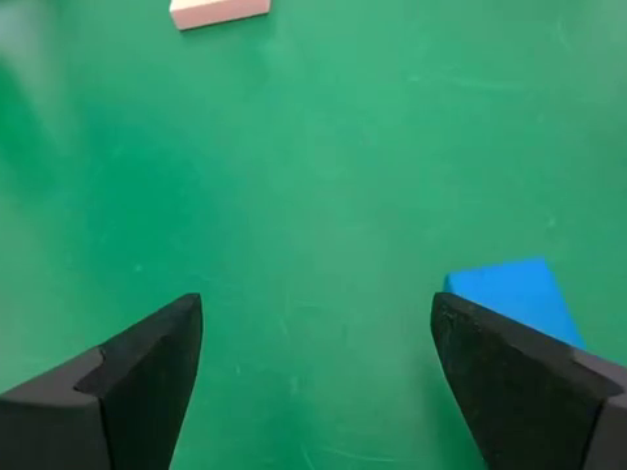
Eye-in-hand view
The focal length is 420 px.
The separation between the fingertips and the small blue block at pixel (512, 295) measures 0.06 m.
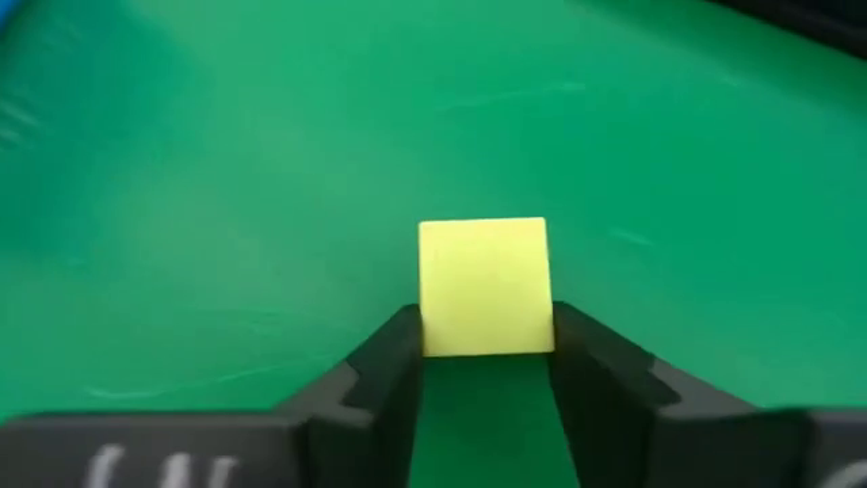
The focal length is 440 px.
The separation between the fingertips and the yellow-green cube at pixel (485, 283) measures 0.02 m.
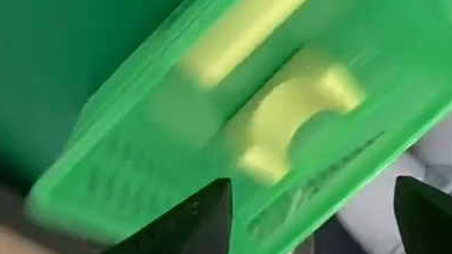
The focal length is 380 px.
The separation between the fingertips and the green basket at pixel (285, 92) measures 0.08 m.
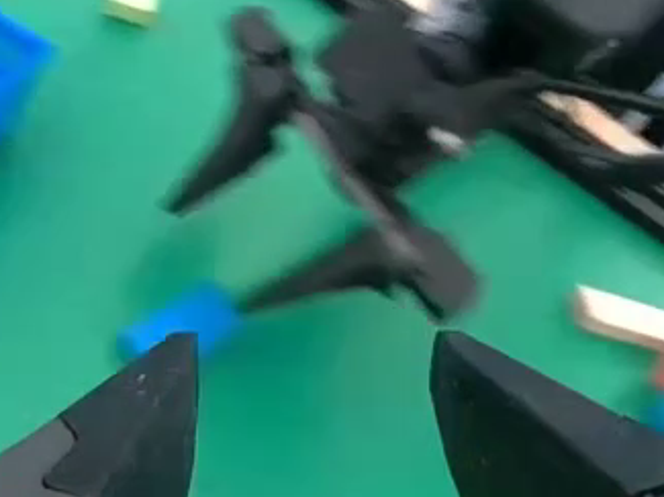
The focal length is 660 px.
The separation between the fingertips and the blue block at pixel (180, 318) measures 0.23 m.
